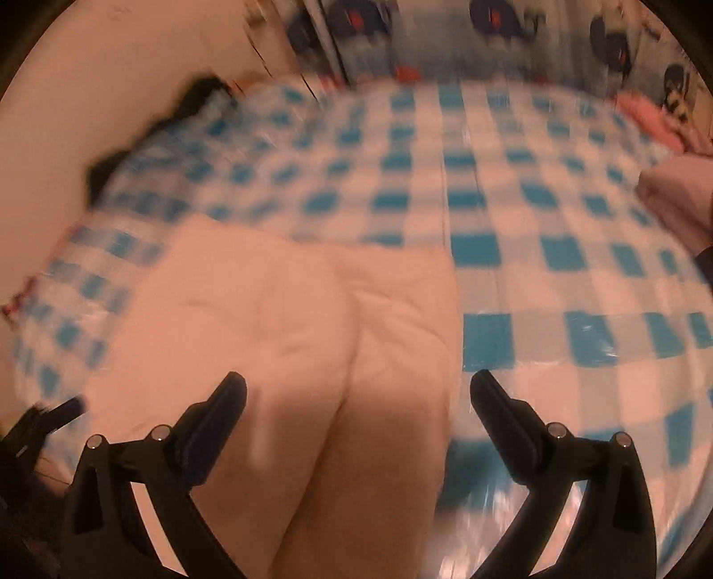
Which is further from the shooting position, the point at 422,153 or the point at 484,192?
the point at 422,153

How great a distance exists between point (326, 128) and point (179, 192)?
0.362m

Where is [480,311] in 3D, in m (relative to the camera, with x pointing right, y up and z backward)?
(0.113, -0.014, -0.233)

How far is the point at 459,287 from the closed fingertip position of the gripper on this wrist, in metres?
0.168

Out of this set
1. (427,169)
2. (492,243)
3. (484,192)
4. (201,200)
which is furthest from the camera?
(201,200)

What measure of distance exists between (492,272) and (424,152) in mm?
294

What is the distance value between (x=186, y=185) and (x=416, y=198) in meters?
0.481

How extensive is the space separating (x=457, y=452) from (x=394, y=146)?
498mm

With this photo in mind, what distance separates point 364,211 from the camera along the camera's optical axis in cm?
37.6

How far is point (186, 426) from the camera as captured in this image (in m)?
0.062

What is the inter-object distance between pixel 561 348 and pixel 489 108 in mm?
538

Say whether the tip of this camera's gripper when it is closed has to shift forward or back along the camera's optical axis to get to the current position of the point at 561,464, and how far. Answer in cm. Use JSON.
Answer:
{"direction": "back", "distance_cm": 8.5}

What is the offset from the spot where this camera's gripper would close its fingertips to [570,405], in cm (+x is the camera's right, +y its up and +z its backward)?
(16.4, -4.8, -2.2)

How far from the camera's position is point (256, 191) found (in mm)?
485

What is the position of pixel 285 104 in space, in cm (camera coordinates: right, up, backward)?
(-18.4, 49.7, -56.3)

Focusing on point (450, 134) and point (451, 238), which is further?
point (450, 134)

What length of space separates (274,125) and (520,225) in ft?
1.965

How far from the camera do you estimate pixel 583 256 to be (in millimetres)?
231

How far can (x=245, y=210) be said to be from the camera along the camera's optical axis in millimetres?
454

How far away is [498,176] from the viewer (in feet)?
1.155

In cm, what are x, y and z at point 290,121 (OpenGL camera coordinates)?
(-16.9, 44.6, -57.8)

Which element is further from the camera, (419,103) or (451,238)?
(419,103)

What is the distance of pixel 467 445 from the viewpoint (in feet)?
0.531

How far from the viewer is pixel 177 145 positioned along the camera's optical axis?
478 mm

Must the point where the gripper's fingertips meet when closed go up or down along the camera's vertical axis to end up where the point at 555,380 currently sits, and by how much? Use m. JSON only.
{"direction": "down", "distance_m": 0.030}

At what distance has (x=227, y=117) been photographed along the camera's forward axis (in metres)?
0.538

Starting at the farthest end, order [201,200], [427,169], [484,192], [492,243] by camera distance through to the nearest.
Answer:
[201,200] → [427,169] → [484,192] → [492,243]
